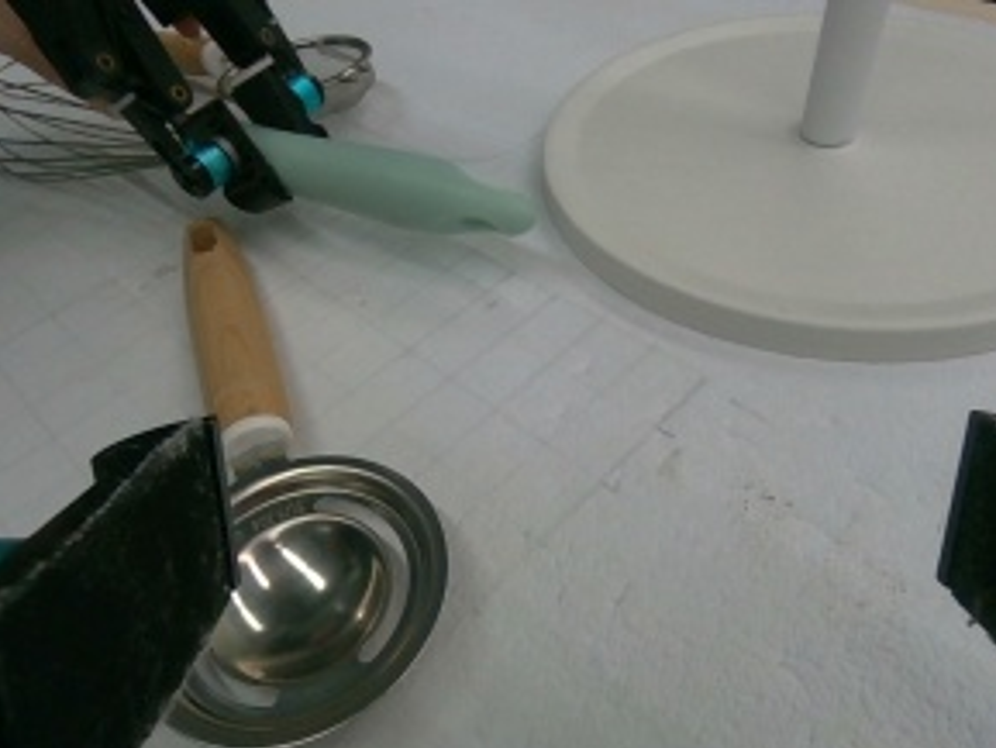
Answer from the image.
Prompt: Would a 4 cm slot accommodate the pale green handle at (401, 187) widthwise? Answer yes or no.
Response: yes

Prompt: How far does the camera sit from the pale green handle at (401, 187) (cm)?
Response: 24.8 cm

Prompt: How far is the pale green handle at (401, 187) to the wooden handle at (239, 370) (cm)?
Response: 8.4 cm

